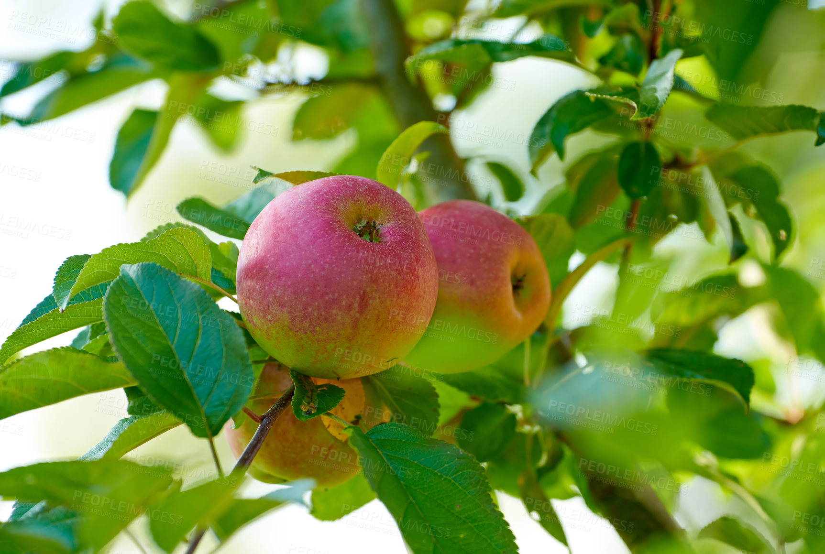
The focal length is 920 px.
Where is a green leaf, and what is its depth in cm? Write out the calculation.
Position in the image: (179, 345)
Edge pixels: (121, 268), (230, 415)
Apparent size = sqrt((230 - 121)**2 + (415 - 268)**2) = 183 px
True size ~ 6.4 cm
Distance from the camera = focal length * true size / apparent size = 920 * 6.4 / 183 = 32.2 cm
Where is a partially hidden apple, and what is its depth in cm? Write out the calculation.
Position in the image: (336, 278)
Edge pixels: (310, 375), (366, 179)
Apparent size = sqrt((366 - 310)**2 + (375 - 179)**2) = 204 px
True size ~ 7.5 cm
Distance from the camera = focal length * true size / apparent size = 920 * 7.5 / 204 = 33.8 cm
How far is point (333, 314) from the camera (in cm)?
32.7
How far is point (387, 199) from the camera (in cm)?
35.9
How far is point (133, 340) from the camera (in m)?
0.317
